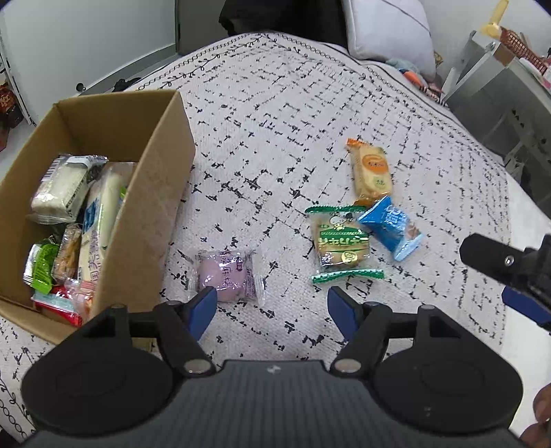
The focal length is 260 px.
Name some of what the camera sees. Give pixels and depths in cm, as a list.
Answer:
- patterned blanket [275, 138]: 28.9 cm
- purple mochi pack [229, 276]: 18.7 cm

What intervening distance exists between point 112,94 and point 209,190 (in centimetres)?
13.5

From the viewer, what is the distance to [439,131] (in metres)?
0.364

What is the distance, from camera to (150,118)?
195 mm

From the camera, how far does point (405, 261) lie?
0.227 m

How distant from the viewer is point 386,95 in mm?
383

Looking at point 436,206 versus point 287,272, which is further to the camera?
point 436,206

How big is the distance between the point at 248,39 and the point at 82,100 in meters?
0.375

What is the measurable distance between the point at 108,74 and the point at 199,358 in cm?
145.2

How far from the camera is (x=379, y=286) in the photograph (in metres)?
0.213

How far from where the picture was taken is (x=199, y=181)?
0.818ft

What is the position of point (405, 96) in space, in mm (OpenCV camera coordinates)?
(248, -249, 387)

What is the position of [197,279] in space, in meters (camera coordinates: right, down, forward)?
(-0.063, 0.041, 0.203)

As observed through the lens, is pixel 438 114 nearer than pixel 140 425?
No

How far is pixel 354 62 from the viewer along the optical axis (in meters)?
0.408

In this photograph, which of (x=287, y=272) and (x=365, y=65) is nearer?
(x=287, y=272)

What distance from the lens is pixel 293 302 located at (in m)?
0.202

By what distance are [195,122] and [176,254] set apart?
0.171 metres
